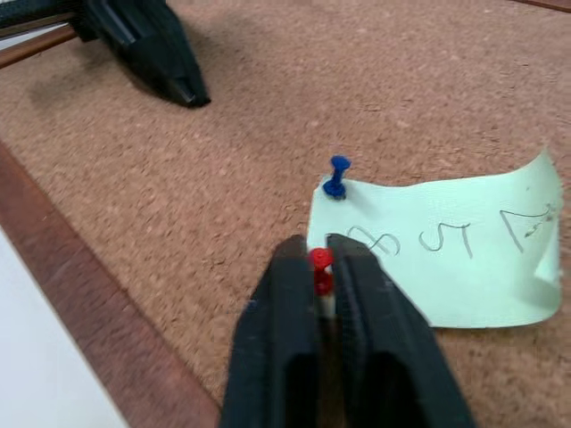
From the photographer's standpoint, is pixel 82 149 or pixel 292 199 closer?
pixel 292 199

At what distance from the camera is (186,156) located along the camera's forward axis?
14.0 centimetres

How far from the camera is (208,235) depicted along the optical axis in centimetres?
11.6

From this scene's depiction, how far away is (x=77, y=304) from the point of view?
102 mm

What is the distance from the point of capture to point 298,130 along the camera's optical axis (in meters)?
0.14

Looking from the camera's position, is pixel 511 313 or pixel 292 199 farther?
pixel 292 199

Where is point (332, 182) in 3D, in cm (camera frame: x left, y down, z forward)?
(-1.7, -1.0, 11.6)

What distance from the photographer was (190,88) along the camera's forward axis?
0.514 feet

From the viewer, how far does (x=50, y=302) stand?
103 millimetres

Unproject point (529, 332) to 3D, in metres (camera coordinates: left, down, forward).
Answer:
(-0.064, 0.031, 0.090)

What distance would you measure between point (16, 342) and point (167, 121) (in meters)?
0.10

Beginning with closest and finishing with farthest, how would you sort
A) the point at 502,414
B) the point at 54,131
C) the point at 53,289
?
the point at 502,414 < the point at 53,289 < the point at 54,131

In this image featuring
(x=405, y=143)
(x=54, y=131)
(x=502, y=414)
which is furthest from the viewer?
(x=54, y=131)

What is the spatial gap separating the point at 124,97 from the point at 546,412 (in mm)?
193

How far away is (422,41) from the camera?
0.599ft

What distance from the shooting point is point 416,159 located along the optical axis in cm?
13.0

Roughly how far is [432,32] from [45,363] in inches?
8.69

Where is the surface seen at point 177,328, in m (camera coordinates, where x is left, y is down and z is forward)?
(0.029, 0.032, 0.097)

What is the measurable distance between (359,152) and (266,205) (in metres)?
0.04

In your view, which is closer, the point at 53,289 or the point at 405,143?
the point at 53,289

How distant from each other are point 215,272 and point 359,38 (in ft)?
0.50

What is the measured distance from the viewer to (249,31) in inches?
8.04

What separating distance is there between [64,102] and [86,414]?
14.7 cm
